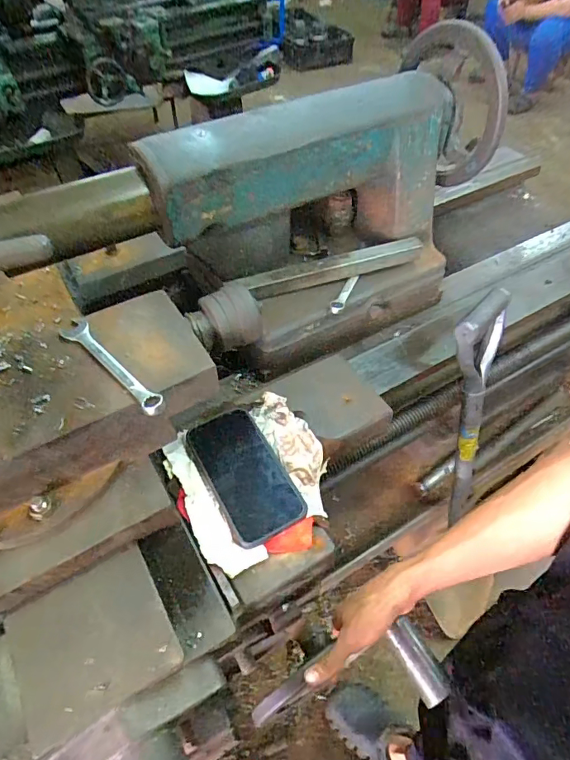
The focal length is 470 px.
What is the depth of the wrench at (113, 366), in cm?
45.3
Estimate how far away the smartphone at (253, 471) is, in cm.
53.6
